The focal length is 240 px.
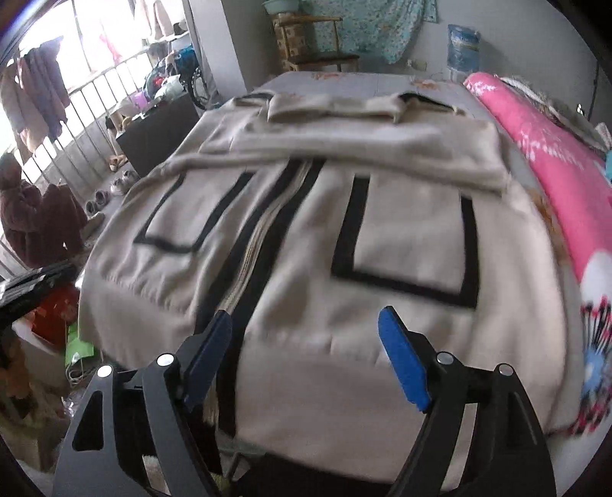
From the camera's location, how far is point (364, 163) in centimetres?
22.9

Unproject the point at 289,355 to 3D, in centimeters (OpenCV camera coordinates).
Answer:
(-0.9, 6.9, 14.5)

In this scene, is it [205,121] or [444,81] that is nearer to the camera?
[205,121]

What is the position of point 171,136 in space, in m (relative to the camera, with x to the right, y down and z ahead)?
(-0.853, -0.744, 1.213)

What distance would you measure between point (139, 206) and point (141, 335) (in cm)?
18.8

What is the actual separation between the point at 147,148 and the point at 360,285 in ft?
5.166

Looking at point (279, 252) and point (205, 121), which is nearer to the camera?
point (279, 252)

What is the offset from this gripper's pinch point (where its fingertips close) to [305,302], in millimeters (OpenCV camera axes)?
(1, -2, 29)

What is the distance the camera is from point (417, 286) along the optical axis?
15.2 cm

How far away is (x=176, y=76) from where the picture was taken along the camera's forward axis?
1092 millimetres

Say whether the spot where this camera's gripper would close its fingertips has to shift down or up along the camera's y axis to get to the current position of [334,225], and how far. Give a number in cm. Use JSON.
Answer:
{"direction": "up", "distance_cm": 5.8}

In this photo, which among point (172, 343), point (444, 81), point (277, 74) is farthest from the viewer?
point (277, 74)

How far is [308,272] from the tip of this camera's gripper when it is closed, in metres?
0.045

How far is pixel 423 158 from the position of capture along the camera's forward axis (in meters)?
0.208

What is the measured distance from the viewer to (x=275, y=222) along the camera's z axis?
197mm

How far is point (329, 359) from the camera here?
0.461 feet

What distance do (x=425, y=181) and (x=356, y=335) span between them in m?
0.164

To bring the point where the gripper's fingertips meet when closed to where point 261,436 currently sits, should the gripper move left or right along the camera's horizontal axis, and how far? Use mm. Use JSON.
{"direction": "left", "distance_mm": 27}

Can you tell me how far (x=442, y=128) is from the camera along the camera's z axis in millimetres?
240

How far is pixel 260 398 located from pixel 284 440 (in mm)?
34

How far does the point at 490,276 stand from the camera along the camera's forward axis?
140 mm

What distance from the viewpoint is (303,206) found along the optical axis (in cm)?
20.7

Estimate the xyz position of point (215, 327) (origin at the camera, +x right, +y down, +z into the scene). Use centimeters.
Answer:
(-3.7, 3.2, 9.1)

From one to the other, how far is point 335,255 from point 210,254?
102mm

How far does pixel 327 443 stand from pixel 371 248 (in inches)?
5.56

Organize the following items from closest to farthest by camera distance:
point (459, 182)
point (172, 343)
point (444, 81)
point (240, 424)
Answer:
1. point (240, 424)
2. point (172, 343)
3. point (459, 182)
4. point (444, 81)

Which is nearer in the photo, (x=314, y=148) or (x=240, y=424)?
(x=240, y=424)
